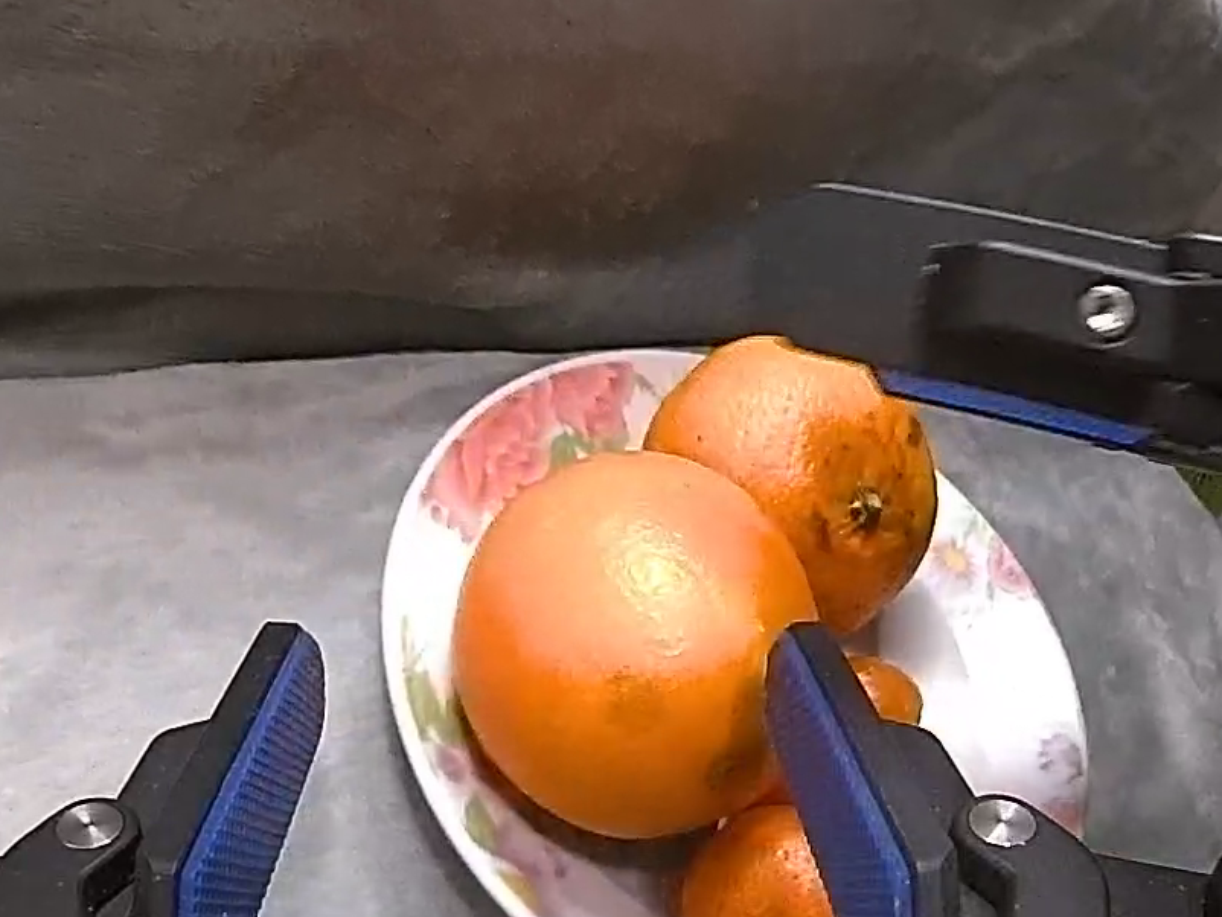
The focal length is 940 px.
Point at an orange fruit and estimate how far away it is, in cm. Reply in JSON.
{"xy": [626, 593], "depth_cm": 13.7}
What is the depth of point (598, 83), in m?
0.212
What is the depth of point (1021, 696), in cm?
21.4
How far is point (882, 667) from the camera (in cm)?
20.7
